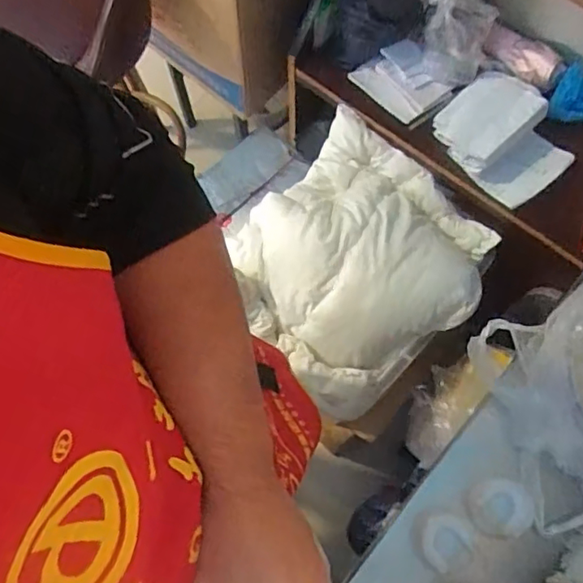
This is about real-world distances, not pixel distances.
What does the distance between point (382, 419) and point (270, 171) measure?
2.124 ft

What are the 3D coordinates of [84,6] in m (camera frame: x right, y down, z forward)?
(-0.440, -0.607, 1.248)

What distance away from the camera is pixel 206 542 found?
1.210ft

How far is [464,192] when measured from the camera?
1042 mm

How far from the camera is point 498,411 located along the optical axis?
69.4cm

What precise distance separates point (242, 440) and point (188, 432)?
36 mm

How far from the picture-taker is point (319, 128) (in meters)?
1.29

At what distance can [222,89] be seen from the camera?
1304mm

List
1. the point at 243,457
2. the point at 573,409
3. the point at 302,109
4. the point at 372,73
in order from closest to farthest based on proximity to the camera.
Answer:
the point at 243,457 → the point at 573,409 → the point at 372,73 → the point at 302,109

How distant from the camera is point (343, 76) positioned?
1134mm

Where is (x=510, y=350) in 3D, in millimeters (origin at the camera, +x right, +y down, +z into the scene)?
(286, 77, 765)

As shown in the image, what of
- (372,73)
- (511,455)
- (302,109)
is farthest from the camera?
(302,109)

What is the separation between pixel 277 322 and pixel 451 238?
34.9 cm

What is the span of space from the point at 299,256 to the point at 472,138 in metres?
0.36

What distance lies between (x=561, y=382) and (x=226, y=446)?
0.40 metres

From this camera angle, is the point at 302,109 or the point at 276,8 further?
the point at 302,109

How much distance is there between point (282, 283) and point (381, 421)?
42.8 centimetres

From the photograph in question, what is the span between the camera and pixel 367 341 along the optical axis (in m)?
0.99

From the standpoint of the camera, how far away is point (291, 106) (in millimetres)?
1252

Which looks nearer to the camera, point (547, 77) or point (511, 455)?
point (511, 455)

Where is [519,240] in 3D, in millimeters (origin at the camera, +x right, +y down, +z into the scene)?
(402, -89, 1034)

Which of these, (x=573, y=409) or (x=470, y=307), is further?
(x=470, y=307)

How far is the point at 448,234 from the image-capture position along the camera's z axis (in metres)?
1.08
